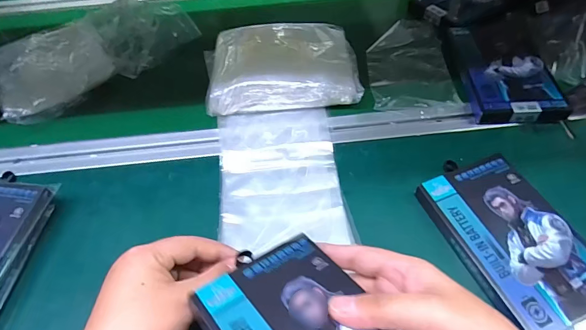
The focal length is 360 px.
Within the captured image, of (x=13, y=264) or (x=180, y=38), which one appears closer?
(x=13, y=264)

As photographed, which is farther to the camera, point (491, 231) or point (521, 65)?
point (521, 65)

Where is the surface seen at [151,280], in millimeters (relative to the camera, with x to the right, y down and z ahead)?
(-92, 75, 236)

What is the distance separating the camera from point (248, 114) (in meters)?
0.431

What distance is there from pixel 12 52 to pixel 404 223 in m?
0.518

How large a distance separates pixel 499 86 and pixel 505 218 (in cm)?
17.1

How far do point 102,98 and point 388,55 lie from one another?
1.271 feet

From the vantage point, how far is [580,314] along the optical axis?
0.891ft

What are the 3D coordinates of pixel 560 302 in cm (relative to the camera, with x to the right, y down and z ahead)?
(20.4, 10.4, 27.7)

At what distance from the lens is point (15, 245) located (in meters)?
0.318

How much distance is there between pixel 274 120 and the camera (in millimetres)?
423

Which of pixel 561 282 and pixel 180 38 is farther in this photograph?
pixel 180 38

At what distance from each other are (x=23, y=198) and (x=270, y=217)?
0.752 ft

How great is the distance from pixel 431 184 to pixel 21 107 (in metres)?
0.449

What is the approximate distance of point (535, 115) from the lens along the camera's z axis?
39.8 cm

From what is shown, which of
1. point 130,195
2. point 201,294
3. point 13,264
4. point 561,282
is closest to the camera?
point 201,294

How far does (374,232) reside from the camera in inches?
13.41

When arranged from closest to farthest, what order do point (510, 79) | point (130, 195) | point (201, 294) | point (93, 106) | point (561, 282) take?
1. point (201, 294)
2. point (561, 282)
3. point (130, 195)
4. point (510, 79)
5. point (93, 106)

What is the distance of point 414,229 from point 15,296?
1.194 ft

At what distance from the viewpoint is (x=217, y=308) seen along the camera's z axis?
8.64 inches

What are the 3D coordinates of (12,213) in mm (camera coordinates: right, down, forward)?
(-252, 43, 328)

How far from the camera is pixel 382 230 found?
0.343m

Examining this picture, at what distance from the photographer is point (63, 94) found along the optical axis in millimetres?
425
